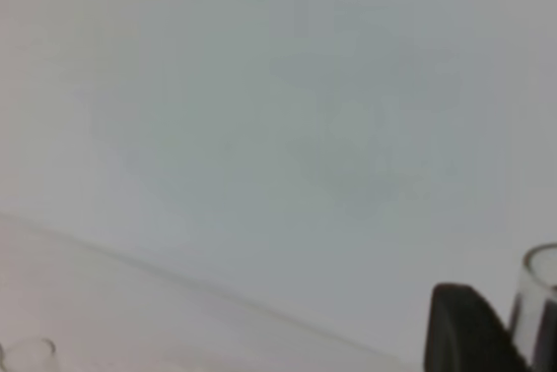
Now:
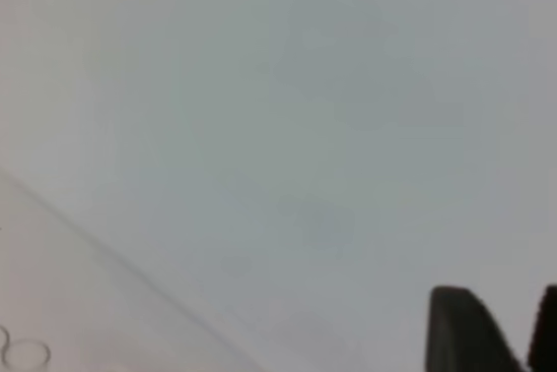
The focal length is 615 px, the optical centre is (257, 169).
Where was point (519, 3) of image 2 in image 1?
out of view
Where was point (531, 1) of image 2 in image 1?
out of view
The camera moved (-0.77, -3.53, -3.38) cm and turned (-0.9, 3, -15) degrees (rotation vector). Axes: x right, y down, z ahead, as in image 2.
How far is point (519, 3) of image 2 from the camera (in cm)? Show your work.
In image 1: out of view, so can't triangulate
Depth by eye ≈ 33.4 cm
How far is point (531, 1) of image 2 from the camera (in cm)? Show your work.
In image 1: out of view, so can't triangulate
Depth by eye ≈ 33.0 cm
